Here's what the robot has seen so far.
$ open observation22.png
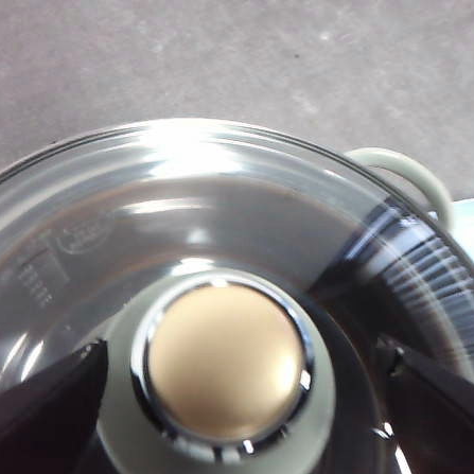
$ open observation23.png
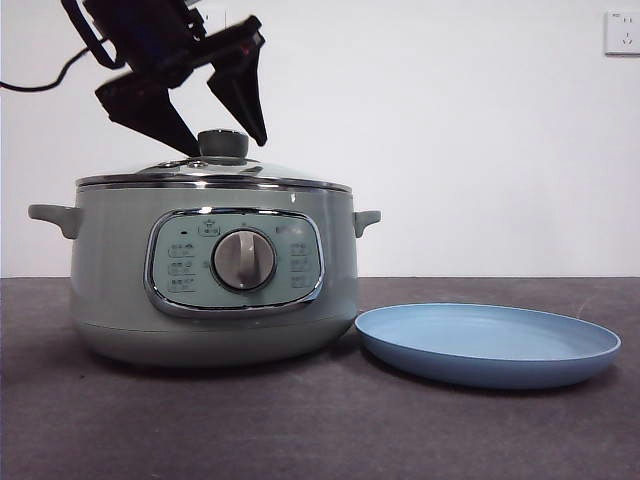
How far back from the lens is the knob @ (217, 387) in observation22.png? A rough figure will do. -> 12 cm
